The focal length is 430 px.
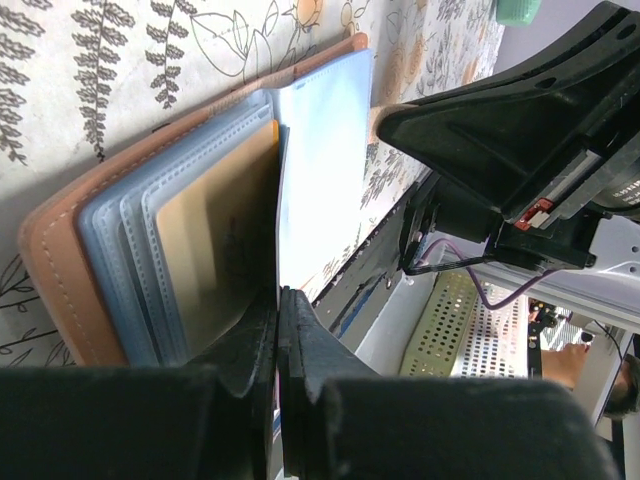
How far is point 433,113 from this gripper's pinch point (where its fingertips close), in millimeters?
134

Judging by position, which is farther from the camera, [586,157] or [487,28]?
[487,28]

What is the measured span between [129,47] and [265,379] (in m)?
0.073

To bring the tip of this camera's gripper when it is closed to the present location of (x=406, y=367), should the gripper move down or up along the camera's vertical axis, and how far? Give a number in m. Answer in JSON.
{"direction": "down", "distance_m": 0.216}

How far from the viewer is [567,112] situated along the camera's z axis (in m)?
0.210

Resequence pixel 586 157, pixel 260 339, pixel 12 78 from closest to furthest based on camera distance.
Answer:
1. pixel 12 78
2. pixel 260 339
3. pixel 586 157

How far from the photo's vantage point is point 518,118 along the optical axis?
218 mm

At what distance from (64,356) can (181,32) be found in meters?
0.082

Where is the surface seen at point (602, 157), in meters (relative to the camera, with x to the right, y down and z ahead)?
(0.130, -0.038, 0.209)

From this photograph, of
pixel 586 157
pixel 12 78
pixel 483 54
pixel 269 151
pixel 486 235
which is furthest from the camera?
pixel 483 54

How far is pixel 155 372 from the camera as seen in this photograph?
32mm

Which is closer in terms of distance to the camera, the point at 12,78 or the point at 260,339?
the point at 12,78

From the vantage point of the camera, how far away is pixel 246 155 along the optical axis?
0.118 m

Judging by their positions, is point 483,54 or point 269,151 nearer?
point 269,151

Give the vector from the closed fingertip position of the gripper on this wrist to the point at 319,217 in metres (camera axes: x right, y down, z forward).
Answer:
(0.013, -0.030, 0.046)

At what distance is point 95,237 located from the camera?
80 millimetres

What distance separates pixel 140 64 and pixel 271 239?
0.070 m

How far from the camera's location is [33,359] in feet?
0.294

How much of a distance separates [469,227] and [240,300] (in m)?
0.364

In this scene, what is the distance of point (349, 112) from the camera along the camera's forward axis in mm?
185

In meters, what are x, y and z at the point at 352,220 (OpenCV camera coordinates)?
(0.017, -0.011, 0.241)

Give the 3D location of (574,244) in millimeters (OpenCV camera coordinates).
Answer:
(229, 4, 404)

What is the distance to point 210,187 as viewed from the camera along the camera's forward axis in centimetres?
10.7

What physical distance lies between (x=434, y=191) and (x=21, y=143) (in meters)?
0.413

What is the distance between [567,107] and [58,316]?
0.735 ft

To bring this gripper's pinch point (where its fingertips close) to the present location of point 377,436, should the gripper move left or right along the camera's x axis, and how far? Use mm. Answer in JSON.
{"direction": "right", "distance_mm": 18}

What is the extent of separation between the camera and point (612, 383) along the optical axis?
37.80 inches
